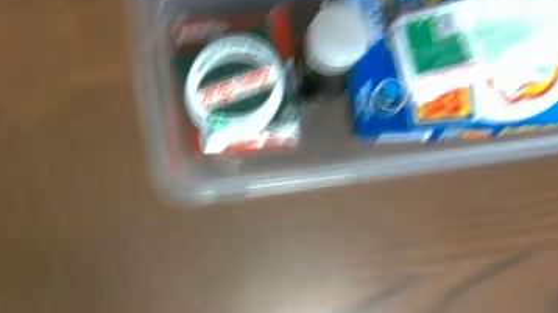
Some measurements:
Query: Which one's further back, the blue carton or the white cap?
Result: blue carton
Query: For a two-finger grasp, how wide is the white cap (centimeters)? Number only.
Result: 2.9
